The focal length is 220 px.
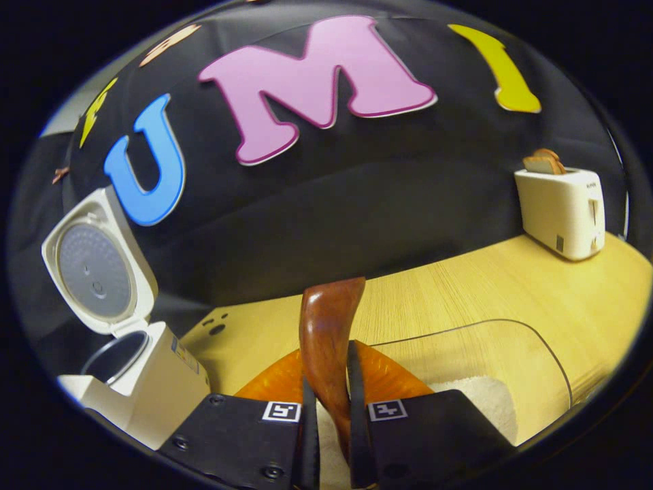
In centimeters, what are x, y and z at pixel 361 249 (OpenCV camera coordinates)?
(7.3, 1.0, 45.0)

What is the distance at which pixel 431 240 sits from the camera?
1.396 ft

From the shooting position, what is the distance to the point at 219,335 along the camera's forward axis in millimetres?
486

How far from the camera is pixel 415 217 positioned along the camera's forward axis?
397 mm

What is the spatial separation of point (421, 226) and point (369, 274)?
0.572ft

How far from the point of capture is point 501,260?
0.35 meters

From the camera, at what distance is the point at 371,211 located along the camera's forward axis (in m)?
0.40

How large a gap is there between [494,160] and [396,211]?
25.1 cm

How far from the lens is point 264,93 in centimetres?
27.0

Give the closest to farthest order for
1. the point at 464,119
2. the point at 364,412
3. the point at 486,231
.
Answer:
the point at 364,412, the point at 464,119, the point at 486,231

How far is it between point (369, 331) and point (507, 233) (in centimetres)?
42.2

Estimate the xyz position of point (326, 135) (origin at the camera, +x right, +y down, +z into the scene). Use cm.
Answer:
(0.0, -20.6, 31.8)

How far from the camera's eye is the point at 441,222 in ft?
1.31

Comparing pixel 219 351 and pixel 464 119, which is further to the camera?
pixel 219 351

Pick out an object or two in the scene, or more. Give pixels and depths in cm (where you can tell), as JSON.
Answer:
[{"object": "dark inner pot", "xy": [113, 357]}, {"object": "wooden spoon", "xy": [328, 340], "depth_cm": 8.4}, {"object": "clear container", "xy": [501, 340]}, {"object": "table", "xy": [467, 286], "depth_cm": 33.3}, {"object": "rice cooker", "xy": [154, 388]}, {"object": "white toaster", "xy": [562, 211]}]

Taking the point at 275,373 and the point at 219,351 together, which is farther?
the point at 219,351

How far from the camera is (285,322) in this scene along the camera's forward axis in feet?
1.52

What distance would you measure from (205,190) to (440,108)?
472 millimetres
